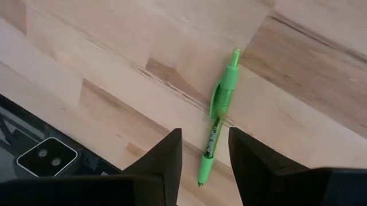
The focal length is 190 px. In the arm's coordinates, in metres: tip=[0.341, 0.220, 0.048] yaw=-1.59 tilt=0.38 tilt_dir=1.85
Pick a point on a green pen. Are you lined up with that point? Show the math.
Green pen: pixel (218, 128)
Where the gripper would land: (221, 103)
Offset right in the image ≈ -0.002 m
Offset up in the image ≈ -0.026 m
Image right, in the arm's axes = (cos(yaw), sin(yaw)) = (cos(-1.59), sin(-1.59)) = (-0.019, -1.000)
Image up, in the arm's axes = (-sin(yaw), cos(yaw)) = (1.000, -0.019)
Move = offset right · image right + offset up · image up = -0.002 · (-0.019, -1.000) + (-0.026) · (1.000, -0.019) = (-0.026, 0.002) m
Target = tip + move = (0.341, 0.220) + (-0.026, 0.002) = (0.315, 0.222) m
Length of the move = √((-0.026)² + 0.002²) = 0.026 m
Lined up (within 0.02 m)? 0.026 ≥ 0.02, so no
